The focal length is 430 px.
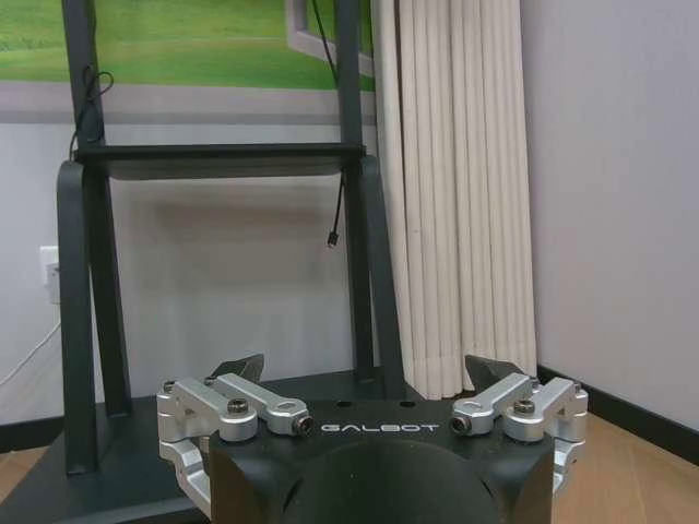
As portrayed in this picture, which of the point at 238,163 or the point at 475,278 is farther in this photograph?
the point at 475,278

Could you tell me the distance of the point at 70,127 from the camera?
35.44 inches

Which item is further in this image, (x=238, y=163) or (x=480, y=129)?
(x=480, y=129)

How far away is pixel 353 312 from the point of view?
0.97 meters

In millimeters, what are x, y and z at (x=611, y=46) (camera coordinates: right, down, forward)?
(530, -434, 836)

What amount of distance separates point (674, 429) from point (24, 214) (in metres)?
1.36

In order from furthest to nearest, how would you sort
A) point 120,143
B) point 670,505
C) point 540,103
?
point 540,103
point 120,143
point 670,505

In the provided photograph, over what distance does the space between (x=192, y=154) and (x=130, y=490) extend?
51.9cm

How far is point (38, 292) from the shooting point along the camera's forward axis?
90.8 cm

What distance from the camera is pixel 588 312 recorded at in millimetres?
949

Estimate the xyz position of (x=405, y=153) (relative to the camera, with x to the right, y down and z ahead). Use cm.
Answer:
(14.0, -25.1, 95.7)

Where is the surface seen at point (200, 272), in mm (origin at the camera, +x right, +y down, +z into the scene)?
(-334, 17, 996)

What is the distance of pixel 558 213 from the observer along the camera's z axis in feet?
3.28

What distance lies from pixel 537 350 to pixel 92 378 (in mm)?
1004

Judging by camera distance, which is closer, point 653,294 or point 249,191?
point 653,294

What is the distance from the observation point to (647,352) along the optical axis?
82.8cm

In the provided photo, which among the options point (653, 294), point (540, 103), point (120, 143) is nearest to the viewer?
point (653, 294)

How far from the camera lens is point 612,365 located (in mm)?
906

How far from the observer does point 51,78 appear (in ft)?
2.90

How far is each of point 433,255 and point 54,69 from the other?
35.57 inches

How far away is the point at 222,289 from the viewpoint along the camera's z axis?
1.01 m

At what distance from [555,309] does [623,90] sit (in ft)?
1.64

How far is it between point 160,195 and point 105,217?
15.5 centimetres
